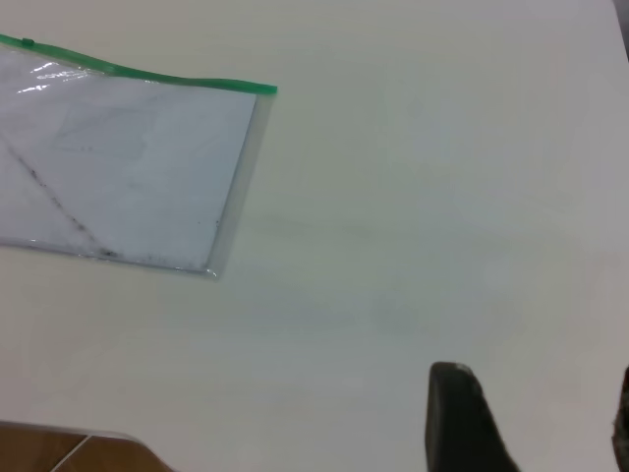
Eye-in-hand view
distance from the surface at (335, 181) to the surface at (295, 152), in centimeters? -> 5.3 centimeters
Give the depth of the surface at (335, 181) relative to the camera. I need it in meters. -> 0.582 meters
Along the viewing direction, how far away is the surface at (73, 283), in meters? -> 0.533 meters
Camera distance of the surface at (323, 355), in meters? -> 0.498 meters
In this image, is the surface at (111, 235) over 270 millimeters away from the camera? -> yes
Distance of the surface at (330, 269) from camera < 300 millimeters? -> no
